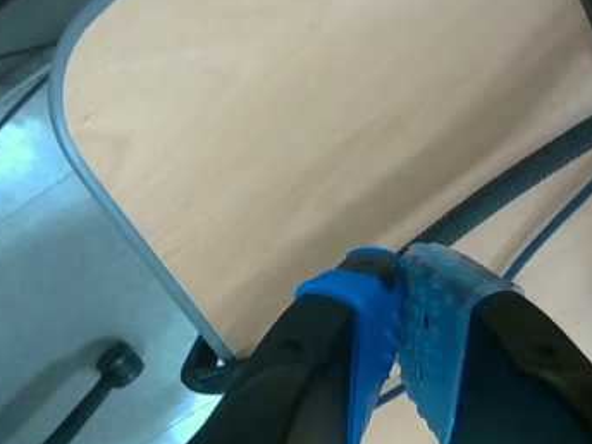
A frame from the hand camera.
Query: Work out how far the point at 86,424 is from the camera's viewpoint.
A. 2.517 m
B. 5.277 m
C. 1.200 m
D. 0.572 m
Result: C
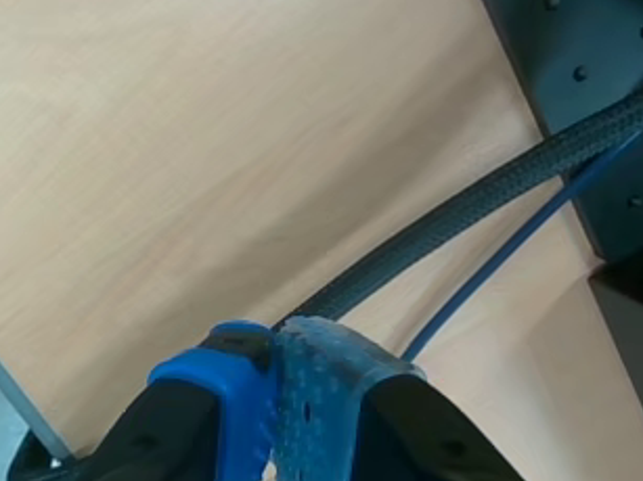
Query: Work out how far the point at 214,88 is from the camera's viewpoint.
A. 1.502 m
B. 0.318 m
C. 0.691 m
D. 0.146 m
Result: B
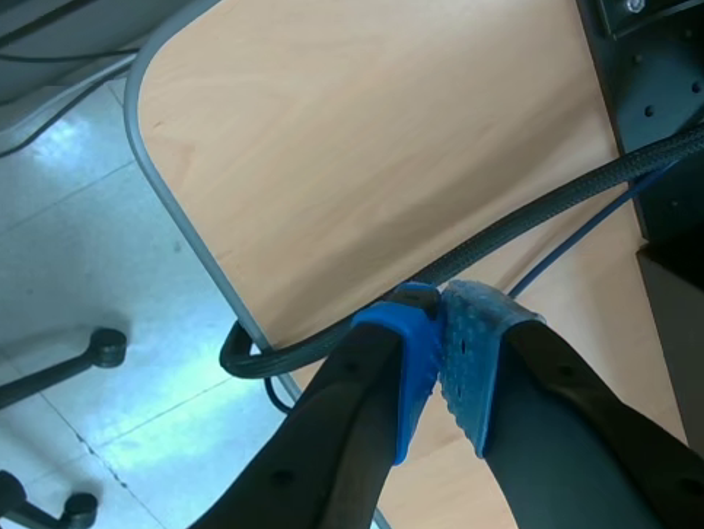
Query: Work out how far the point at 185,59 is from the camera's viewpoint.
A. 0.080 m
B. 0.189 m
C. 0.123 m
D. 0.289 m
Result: D
